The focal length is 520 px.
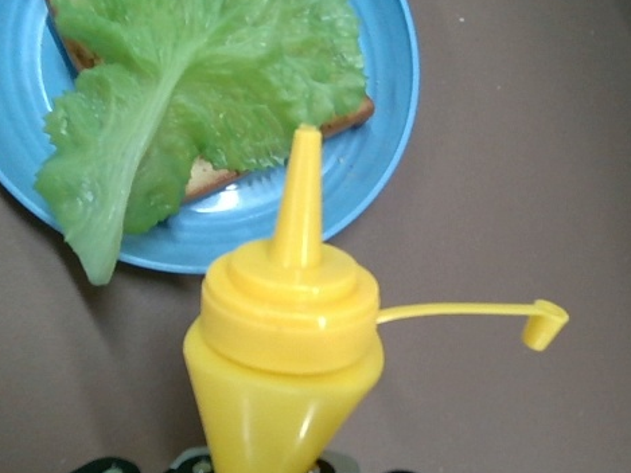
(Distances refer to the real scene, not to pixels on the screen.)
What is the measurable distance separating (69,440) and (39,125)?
5.16 inches

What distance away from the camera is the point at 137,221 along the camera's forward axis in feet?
0.648

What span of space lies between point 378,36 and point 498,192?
0.106 metres

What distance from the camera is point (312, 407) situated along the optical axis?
0.325ft

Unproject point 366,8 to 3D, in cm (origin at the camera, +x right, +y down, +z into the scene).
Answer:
(2.5, -10.9, 25.0)

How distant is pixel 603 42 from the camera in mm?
318

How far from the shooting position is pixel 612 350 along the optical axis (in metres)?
0.292

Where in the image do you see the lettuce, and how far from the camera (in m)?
[205,67], 0.201 m

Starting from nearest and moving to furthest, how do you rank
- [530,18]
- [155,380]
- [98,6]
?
[98,6] → [155,380] → [530,18]

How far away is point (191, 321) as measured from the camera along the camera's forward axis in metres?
0.232

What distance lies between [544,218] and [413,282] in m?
0.089

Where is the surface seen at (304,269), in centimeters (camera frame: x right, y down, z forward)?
(-0.2, 0.7, 10.6)

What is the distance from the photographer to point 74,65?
212 millimetres

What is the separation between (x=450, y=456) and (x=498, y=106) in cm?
18.9

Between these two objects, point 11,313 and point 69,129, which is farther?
point 11,313

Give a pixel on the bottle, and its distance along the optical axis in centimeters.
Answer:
[283,348], 9.8 centimeters

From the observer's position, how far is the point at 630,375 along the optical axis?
0.294 m

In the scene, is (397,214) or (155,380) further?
(397,214)

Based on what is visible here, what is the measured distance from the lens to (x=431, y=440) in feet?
0.840
